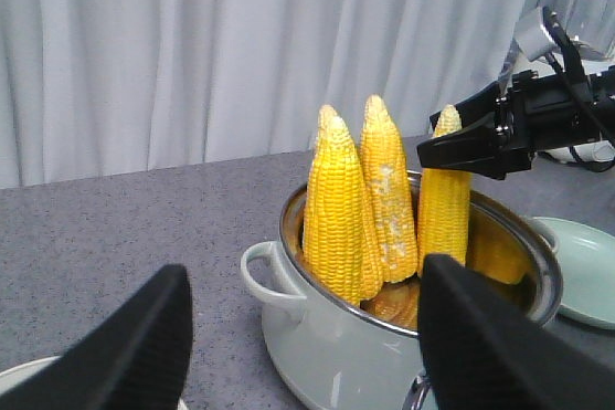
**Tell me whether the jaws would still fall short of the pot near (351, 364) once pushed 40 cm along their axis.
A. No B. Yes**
A. No

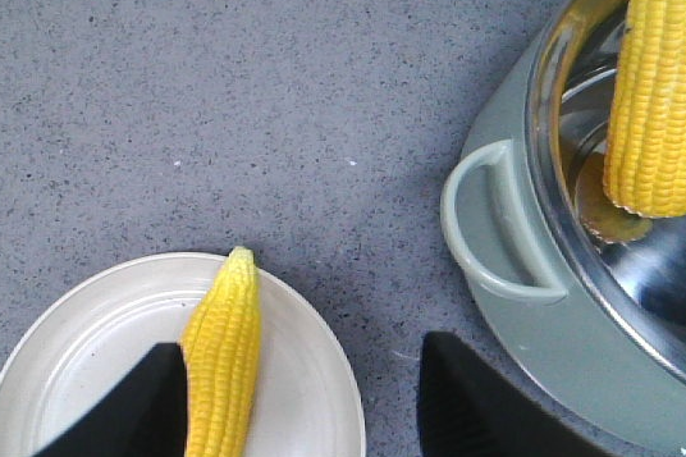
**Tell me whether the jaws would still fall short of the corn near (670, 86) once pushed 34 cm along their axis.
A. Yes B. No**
B. No

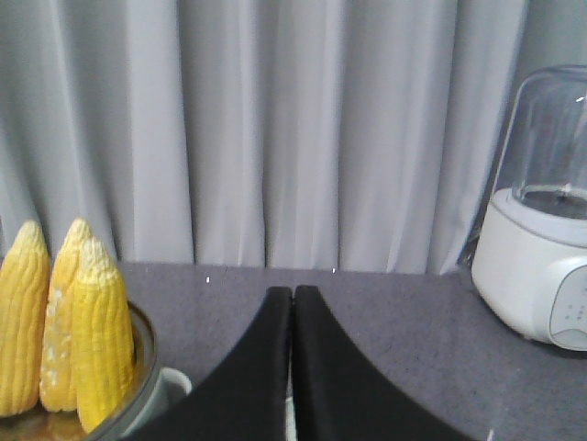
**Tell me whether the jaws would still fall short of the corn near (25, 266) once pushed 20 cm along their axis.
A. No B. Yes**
B. Yes

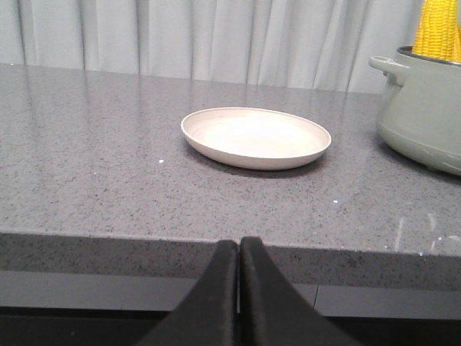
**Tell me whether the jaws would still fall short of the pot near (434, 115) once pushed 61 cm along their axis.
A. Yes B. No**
B. No

